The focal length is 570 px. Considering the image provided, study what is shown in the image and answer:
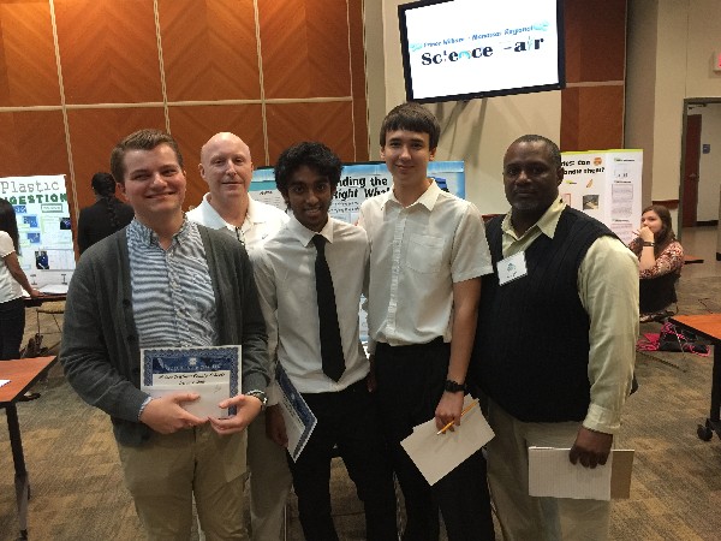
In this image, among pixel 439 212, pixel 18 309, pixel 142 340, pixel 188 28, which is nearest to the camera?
pixel 142 340

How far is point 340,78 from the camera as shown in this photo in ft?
23.7

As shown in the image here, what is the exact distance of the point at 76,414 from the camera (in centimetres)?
404

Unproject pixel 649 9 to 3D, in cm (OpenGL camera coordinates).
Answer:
(365, 330, -720)

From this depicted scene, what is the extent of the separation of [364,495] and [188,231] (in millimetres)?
1108

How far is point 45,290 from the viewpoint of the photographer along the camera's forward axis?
493cm

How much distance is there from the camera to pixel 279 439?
1.92m

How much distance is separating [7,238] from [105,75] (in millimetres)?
3281

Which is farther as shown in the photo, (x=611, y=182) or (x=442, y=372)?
(x=611, y=182)

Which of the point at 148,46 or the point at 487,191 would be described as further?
the point at 148,46

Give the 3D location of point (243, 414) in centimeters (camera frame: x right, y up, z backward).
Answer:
(-32, -39, -155)

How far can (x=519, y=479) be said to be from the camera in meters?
1.98

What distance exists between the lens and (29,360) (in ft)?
9.43

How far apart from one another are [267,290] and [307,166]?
42 cm

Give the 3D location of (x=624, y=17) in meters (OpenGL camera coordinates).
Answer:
(3.45, 3.31, -7.46)

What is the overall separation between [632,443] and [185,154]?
5.91m

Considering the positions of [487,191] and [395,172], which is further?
[487,191]

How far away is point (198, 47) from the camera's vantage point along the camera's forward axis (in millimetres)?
6859

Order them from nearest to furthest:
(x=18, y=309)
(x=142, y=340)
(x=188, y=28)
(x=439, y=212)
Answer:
1. (x=142, y=340)
2. (x=439, y=212)
3. (x=18, y=309)
4. (x=188, y=28)

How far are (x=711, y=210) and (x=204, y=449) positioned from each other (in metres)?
11.8

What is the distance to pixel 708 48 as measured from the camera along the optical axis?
7270mm

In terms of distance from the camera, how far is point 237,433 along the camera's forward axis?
1.67 meters

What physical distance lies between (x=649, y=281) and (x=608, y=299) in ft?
11.7
